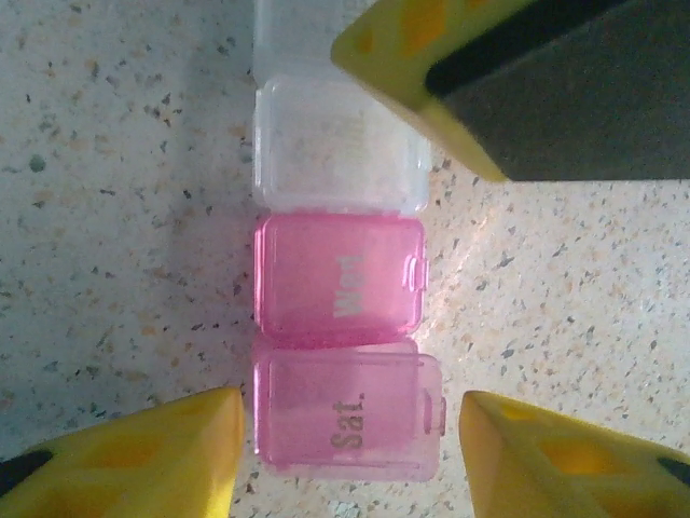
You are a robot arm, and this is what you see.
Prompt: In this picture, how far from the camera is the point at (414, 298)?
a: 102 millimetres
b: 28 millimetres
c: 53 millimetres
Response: a

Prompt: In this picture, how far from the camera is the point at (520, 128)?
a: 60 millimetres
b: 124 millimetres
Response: a

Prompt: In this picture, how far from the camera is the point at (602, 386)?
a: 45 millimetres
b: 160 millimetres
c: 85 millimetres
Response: b

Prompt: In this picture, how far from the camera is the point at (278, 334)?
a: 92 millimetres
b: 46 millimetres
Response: a

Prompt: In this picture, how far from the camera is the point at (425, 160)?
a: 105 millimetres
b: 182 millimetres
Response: a

